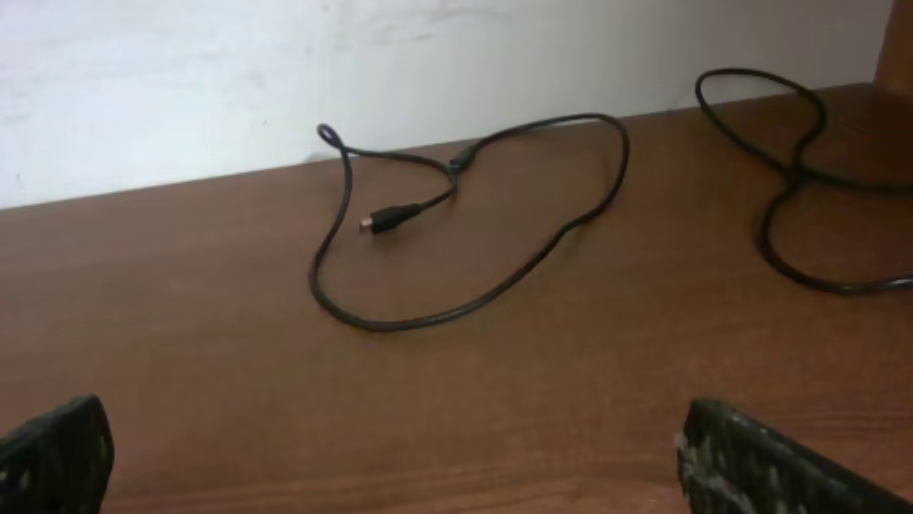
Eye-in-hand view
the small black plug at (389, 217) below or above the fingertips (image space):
above
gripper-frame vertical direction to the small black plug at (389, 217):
down
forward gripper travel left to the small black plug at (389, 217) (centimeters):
36.8
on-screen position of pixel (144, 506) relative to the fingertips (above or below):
below
